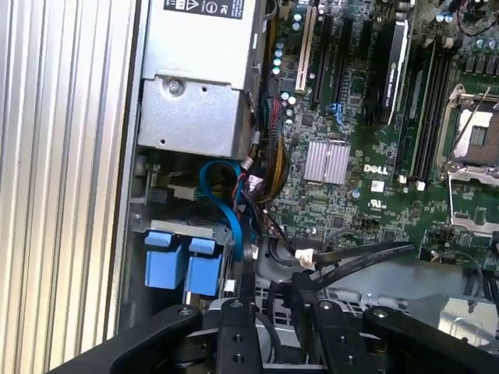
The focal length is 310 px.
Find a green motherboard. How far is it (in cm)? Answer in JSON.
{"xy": [351, 211], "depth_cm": 33.9}
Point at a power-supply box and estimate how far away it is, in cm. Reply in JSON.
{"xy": [199, 93], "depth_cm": 19.6}
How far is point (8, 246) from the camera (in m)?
0.388
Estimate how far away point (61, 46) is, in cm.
36.4
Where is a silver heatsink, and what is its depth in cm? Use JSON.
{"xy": [327, 163], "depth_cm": 32.7}
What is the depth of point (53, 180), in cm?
37.6
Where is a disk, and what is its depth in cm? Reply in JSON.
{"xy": [204, 275], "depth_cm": 21.5}
